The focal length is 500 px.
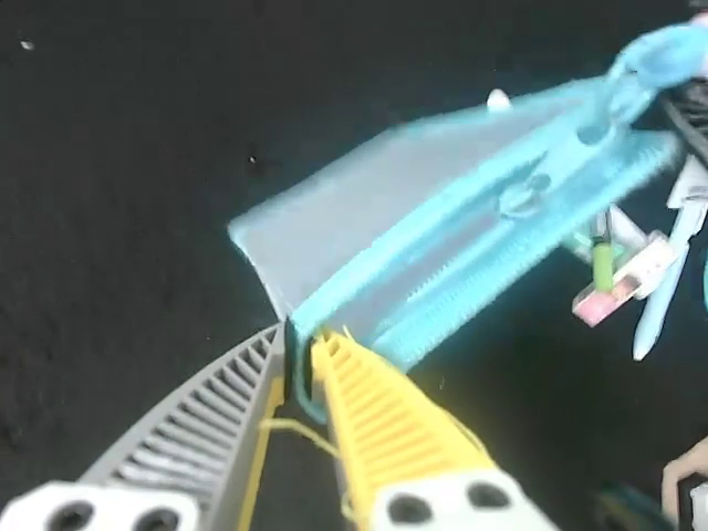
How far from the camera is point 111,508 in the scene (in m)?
0.071

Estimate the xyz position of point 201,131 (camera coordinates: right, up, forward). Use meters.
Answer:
(-0.101, 0.092, 0.363)

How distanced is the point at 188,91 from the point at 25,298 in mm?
183

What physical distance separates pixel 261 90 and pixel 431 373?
0.233m

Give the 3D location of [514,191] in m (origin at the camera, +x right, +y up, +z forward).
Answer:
(0.054, 0.021, 0.157)

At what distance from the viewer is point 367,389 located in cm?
11.0

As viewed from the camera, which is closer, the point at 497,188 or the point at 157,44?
the point at 497,188

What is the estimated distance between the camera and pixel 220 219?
344 mm

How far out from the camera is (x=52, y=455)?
318mm

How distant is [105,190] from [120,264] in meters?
0.056

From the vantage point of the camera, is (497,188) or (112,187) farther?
(112,187)

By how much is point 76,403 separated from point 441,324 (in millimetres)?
273

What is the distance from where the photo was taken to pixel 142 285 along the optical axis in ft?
1.106

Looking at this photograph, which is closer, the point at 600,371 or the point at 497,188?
the point at 497,188

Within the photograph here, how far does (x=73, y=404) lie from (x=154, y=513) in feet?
0.973

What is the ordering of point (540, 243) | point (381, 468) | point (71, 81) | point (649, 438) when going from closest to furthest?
point (381, 468) → point (540, 243) → point (649, 438) → point (71, 81)

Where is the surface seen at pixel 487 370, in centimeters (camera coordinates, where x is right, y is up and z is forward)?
(8.9, -6.8, 30.9)

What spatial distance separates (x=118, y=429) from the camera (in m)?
0.318

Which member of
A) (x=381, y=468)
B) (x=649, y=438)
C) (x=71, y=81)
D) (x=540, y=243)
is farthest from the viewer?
(x=71, y=81)

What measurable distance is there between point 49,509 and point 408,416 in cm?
6.1

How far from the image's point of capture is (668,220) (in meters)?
0.316

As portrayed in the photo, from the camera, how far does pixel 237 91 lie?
37.0 cm

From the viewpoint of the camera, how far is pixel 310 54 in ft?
1.220
